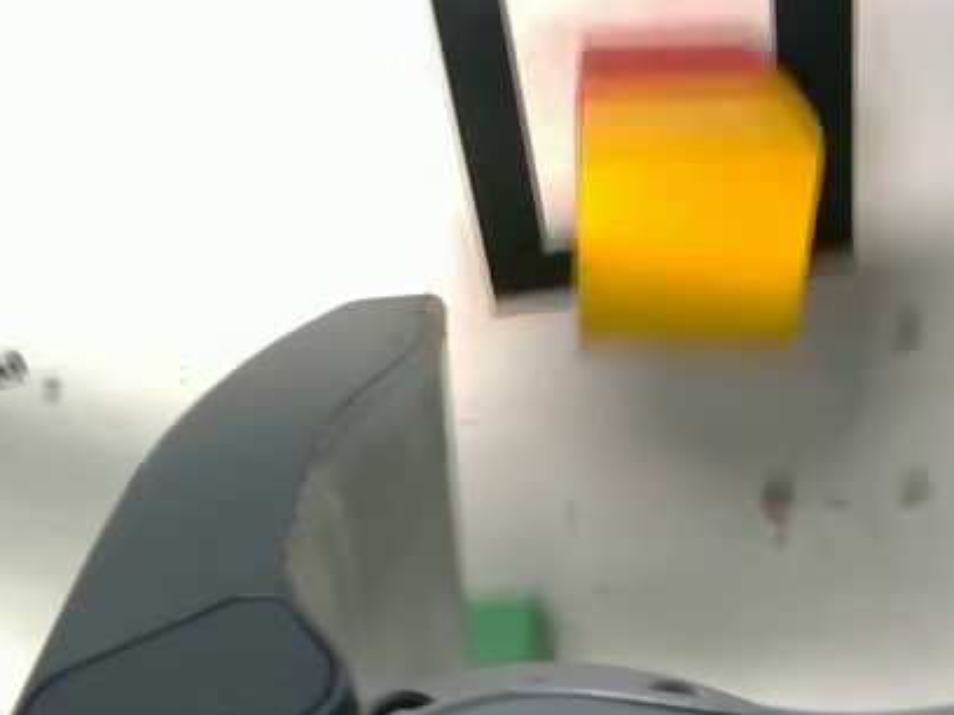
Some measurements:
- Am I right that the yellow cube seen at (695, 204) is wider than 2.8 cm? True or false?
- true
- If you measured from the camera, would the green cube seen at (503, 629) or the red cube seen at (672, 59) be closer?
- the red cube
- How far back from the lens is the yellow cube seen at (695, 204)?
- approx. 167 mm
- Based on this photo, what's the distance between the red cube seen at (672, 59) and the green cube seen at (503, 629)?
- approx. 195 mm
